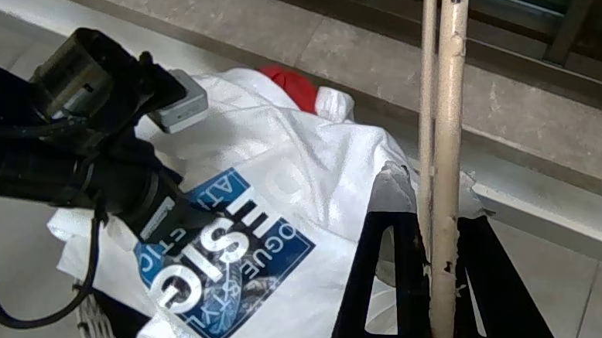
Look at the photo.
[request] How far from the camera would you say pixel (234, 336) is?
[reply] Seen from the camera, pixel (234, 336) lies at a depth of 0.469 m.
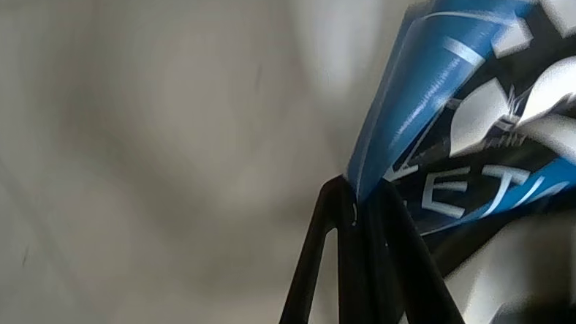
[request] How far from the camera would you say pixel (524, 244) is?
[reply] Seen from the camera, pixel (524, 244) lies at a depth of 0.402 m.
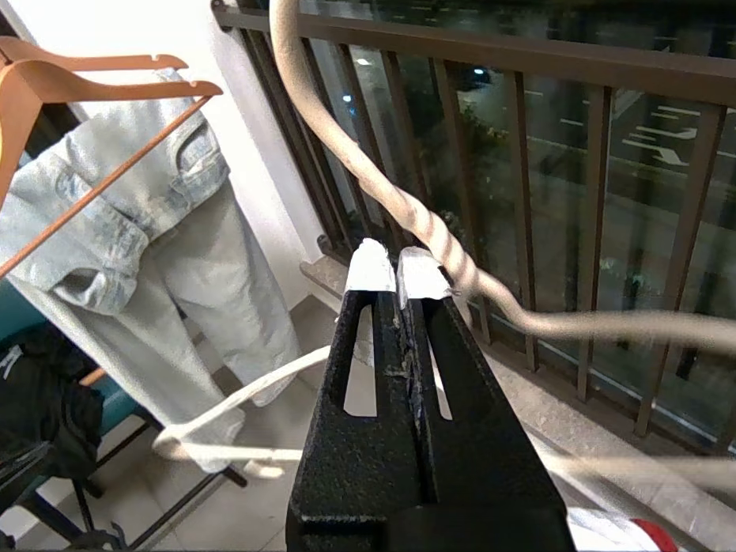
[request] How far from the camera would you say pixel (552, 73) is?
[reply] Seen from the camera, pixel (552, 73) lies at a depth of 0.629 m.
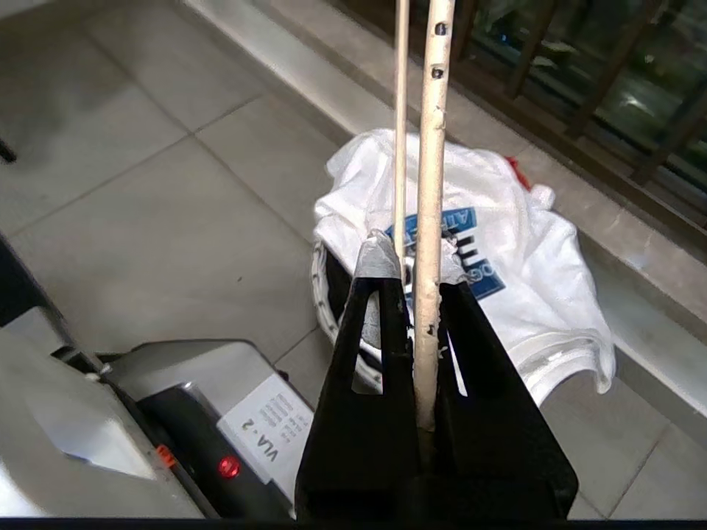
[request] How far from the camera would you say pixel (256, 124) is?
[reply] Seen from the camera, pixel (256, 124) lies at a depth of 1.225 m.
